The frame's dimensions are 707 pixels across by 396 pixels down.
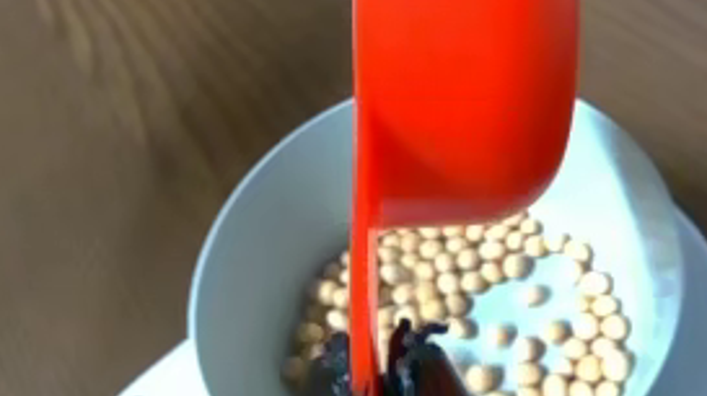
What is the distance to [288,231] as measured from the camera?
245 millimetres

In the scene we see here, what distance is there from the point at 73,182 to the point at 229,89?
8.3 cm

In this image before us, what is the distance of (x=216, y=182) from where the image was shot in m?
0.361

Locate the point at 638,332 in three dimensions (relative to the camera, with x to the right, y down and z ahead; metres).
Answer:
(0.072, 0.033, 0.215)

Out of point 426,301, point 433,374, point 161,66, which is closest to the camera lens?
point 433,374

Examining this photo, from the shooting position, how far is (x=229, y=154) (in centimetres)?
36.8

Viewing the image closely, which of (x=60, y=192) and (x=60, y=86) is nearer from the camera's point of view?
(x=60, y=192)

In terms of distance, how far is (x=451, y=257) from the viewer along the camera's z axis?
0.247 metres

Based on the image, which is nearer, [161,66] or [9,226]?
[9,226]

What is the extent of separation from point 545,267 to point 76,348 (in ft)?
0.626

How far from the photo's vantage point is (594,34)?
34.4cm

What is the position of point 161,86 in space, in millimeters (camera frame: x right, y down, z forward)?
(-94, -55, 411)

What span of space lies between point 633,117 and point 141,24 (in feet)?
0.867

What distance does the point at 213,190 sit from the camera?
1.176 feet

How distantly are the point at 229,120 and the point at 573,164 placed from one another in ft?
0.645

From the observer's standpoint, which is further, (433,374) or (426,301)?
(426,301)

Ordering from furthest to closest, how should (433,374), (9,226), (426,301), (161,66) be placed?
1. (161,66)
2. (9,226)
3. (426,301)
4. (433,374)

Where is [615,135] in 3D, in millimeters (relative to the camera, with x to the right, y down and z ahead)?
(65, -16, 206)

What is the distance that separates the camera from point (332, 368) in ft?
0.306

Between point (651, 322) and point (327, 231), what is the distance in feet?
0.323

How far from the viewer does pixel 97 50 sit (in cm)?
44.6

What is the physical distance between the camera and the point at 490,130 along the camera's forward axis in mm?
96

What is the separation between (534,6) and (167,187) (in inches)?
11.53
